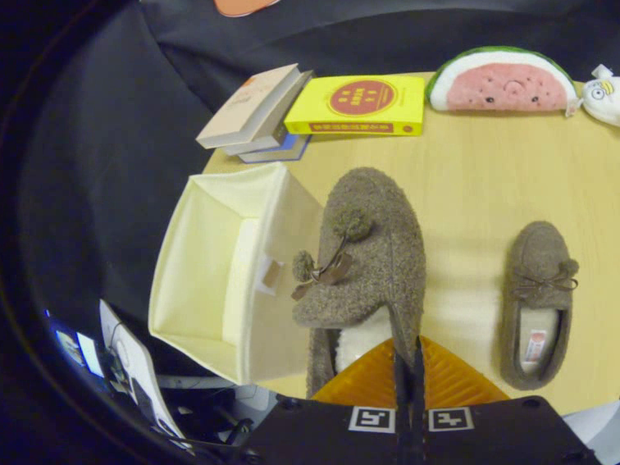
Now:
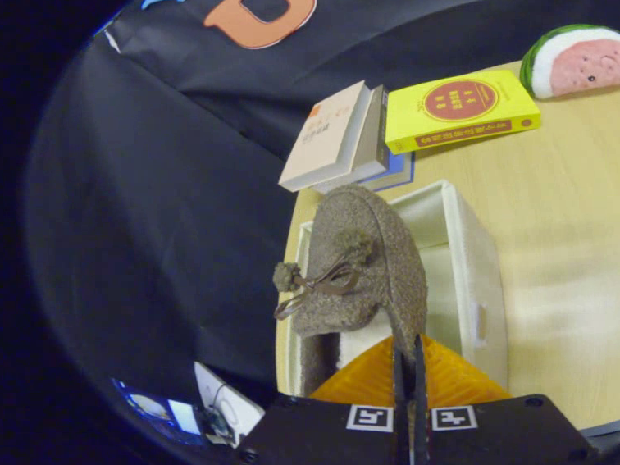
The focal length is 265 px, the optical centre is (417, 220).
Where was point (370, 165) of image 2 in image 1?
[266, 139]
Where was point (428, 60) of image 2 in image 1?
[366, 54]
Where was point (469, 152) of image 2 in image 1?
[348, 145]
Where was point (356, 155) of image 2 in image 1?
[260, 128]
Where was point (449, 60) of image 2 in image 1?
[385, 58]
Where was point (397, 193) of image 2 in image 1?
[279, 168]
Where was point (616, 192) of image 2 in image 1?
[459, 205]
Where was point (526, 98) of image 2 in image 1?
[419, 106]
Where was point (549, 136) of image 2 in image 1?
[425, 145]
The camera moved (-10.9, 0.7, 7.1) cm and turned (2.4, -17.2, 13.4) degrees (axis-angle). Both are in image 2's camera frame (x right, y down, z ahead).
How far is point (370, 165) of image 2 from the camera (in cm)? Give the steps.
In image 1: (266, 139)
Lens distortion: too large to triangulate
Depth by eye ≈ 44.6 cm
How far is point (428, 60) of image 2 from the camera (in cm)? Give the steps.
In image 1: (366, 54)
Lens distortion: too large to triangulate
Depth by eye ≈ 61.3 cm
